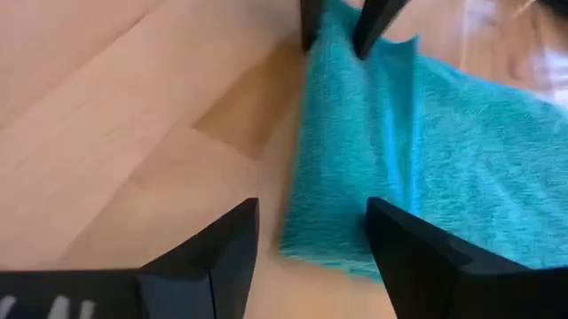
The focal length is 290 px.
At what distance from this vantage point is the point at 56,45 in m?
0.12

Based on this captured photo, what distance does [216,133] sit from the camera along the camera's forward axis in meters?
0.12

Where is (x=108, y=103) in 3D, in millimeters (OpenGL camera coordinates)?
(-69, 23, -111)

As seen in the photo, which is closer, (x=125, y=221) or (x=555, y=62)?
(x=125, y=221)

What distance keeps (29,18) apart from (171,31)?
54 millimetres

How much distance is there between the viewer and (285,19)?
16.9 centimetres

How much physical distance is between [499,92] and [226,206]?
180 mm

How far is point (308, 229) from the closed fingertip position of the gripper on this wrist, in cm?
0.8

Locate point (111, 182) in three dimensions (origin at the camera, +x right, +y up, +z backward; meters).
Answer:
(-0.060, -0.008, -0.099)

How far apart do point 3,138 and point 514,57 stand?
331 mm

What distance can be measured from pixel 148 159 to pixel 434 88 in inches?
6.09

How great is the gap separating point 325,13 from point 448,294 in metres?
0.14

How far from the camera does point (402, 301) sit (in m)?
0.08

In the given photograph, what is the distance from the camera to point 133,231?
9.4 cm

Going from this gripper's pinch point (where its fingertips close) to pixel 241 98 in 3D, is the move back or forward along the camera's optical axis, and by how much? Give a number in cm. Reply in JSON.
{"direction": "forward", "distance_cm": 2.4}

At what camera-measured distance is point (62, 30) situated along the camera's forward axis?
0.12 m

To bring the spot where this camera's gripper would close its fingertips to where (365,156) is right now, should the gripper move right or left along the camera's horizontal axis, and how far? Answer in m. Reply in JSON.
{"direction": "right", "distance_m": 0.024}

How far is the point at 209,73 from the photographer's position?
133mm

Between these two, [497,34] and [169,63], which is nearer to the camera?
[169,63]

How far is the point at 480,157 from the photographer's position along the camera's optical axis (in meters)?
0.16

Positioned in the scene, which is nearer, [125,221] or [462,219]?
[125,221]

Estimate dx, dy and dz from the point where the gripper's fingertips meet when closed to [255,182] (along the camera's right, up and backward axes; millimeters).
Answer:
(-23, 10, -7)

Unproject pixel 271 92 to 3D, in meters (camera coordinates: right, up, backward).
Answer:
(-0.007, 0.033, -0.140)

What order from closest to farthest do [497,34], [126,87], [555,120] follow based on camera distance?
[126,87] < [555,120] < [497,34]

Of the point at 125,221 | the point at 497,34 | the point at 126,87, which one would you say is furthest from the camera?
the point at 497,34

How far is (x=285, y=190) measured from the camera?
0.12 m

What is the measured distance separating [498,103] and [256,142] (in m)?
0.15
